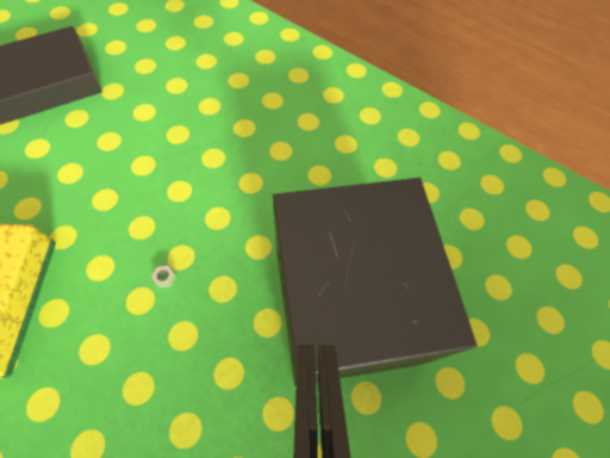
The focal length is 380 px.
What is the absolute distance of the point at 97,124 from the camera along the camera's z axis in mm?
315

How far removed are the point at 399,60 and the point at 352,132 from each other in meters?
1.379

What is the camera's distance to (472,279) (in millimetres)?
271

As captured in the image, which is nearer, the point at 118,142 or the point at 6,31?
the point at 118,142

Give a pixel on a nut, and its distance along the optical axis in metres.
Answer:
(162, 271), 0.260 metres

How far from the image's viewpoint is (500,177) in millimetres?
310

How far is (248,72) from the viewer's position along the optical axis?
0.348 metres

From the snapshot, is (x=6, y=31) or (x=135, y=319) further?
(x=6, y=31)

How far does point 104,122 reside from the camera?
0.317m

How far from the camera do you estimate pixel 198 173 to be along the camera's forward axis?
0.299 meters

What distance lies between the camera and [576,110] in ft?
4.737

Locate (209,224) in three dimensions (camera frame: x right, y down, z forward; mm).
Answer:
(-71, -3, 281)

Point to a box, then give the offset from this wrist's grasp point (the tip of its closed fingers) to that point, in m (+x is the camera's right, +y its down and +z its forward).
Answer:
(368,277), offset (0.027, -0.020, 0.069)

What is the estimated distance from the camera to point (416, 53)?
5.056 ft

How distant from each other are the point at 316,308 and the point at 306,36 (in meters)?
0.299

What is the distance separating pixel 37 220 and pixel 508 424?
13.64 inches

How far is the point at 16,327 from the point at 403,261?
23.5cm

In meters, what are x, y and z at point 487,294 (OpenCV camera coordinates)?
(0.129, 0.046, 0.267)

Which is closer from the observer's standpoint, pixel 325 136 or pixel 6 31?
pixel 325 136
